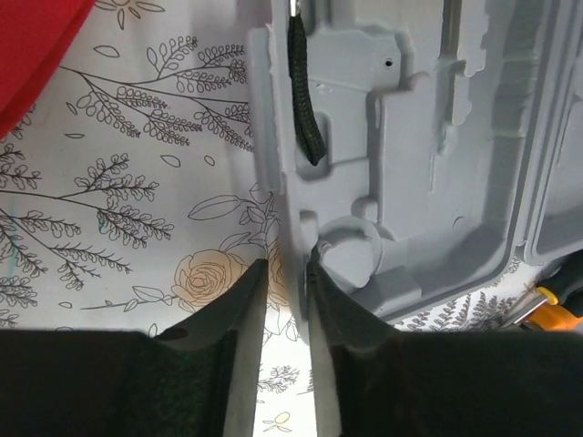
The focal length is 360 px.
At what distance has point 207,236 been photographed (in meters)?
0.137

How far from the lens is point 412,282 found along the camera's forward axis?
17.0 centimetres

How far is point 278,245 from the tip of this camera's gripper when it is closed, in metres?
0.010

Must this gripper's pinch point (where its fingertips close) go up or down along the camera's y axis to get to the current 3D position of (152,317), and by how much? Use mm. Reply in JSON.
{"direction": "down", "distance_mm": 19}

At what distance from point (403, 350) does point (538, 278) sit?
0.864 feet

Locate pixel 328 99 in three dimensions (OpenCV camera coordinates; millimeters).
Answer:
(12, -44, 125)

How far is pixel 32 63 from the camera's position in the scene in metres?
0.088

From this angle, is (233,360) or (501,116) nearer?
(233,360)

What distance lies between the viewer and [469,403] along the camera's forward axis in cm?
3.0

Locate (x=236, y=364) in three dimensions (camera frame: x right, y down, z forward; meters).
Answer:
(-0.012, 0.029, 0.073)

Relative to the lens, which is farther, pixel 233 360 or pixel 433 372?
pixel 233 360

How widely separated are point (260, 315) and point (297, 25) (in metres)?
0.096

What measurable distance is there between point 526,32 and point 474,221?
8.9cm

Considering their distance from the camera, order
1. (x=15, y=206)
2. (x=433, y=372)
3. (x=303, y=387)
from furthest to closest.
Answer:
(x=303, y=387) > (x=15, y=206) > (x=433, y=372)

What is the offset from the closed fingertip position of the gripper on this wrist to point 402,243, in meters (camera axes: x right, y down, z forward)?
(0.056, -0.009, 0.020)

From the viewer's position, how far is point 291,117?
0.108 metres

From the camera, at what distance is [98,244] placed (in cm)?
12.2

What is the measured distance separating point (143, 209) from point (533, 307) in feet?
0.840

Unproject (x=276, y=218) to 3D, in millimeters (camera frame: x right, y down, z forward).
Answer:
(-7, -2, 146)

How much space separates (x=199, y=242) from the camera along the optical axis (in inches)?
5.38

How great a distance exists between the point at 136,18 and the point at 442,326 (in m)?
0.219

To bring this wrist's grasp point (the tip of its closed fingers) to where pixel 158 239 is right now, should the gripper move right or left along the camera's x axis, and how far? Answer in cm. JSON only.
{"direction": "left", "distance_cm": 4.6}

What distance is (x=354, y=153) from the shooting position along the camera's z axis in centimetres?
13.7

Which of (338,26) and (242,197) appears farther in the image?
(242,197)

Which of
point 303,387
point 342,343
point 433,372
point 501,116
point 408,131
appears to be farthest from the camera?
point 303,387

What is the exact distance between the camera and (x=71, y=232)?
0.117 metres

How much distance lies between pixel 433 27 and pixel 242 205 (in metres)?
0.096
